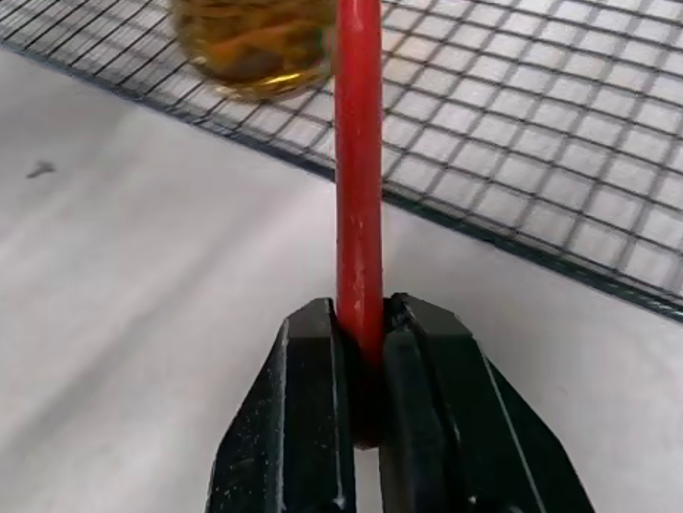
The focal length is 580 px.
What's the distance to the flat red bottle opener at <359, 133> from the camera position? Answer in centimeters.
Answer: Roughly 8.0 centimeters.
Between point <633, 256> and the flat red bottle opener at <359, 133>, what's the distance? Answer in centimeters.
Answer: Best guess: 10.7 centimeters.
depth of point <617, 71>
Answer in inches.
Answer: Around 7.6 inches.
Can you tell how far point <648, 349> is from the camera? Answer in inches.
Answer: The camera is 5.6 inches from point <648, 349>.
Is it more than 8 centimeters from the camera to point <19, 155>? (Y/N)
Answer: Y.
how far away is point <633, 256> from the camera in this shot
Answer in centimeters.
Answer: I'd estimate 15.6 centimeters.
